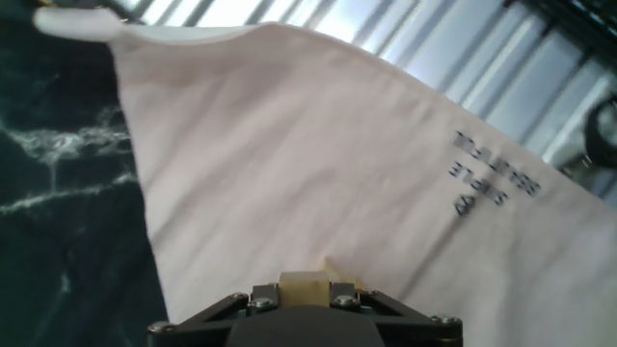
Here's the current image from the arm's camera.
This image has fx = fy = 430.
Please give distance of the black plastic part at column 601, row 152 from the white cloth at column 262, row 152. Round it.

Close to 25 cm.

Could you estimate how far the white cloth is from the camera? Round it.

About 36 cm.

